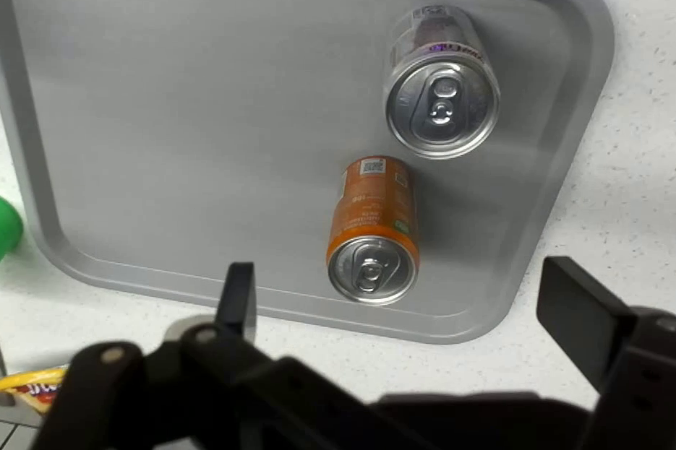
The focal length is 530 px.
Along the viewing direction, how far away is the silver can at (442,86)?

About 249 mm.

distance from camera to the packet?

About 590 mm.

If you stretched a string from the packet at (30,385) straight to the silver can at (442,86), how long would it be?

About 560 mm.

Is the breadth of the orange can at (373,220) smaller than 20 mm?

No.

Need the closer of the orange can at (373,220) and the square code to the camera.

The orange can.

